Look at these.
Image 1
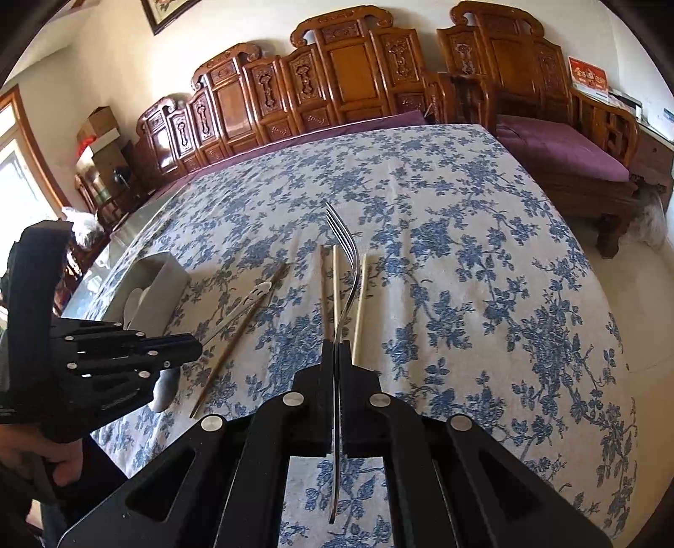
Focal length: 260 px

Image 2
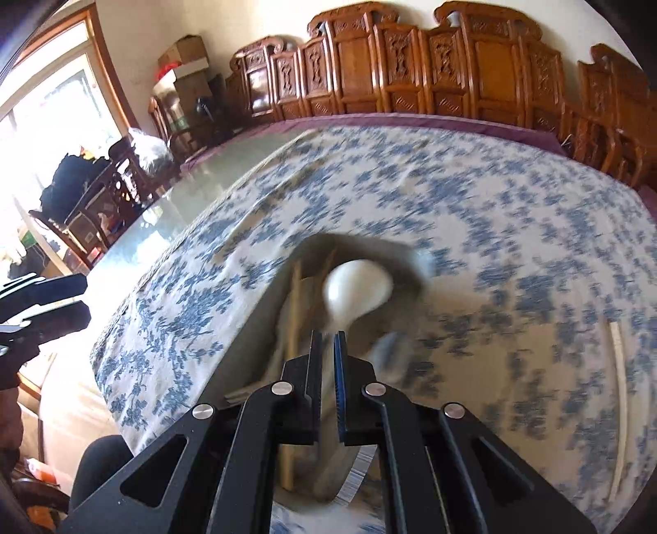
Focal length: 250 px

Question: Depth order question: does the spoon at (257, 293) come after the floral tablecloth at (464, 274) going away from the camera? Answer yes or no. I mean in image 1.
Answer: Yes

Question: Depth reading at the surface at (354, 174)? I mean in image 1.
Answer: About 43.4cm

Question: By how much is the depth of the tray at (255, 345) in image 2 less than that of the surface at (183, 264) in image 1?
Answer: 20.1cm

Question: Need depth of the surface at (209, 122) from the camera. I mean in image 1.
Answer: About 124.1cm

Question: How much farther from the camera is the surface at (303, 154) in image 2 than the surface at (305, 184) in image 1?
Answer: 7.5cm

